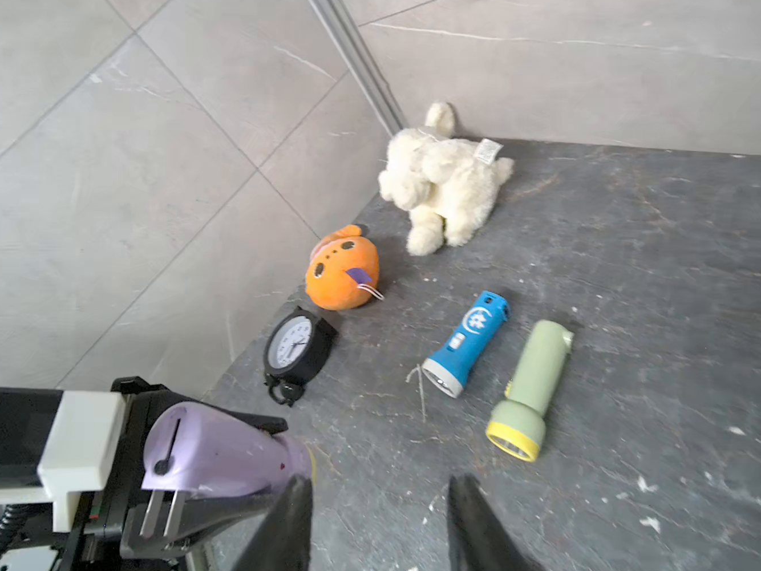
[request] Teleop here, how wide is the alarm clock at pixel 299,344 so I can set the jaws (cm)?
[reply] 14
[request] Which has the larger distance to the camera, the blue flashlight at pixel 447,367 or the alarm clock at pixel 299,344?
[reply] alarm clock
